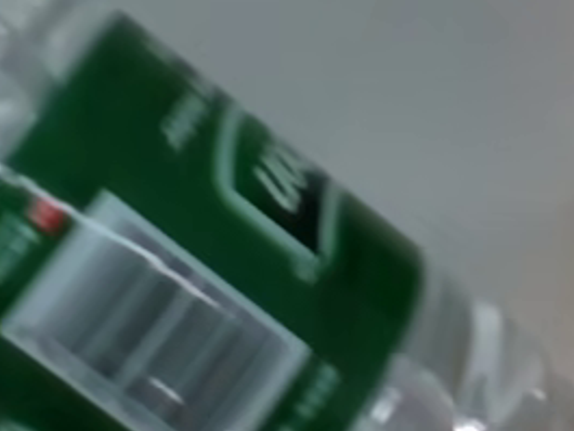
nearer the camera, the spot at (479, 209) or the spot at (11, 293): the spot at (11, 293)
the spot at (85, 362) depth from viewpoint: 17 cm
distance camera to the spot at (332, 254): 18 cm
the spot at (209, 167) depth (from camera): 17 cm
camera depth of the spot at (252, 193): 17 cm
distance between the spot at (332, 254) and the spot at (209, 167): 2 cm
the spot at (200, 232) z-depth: 17 cm
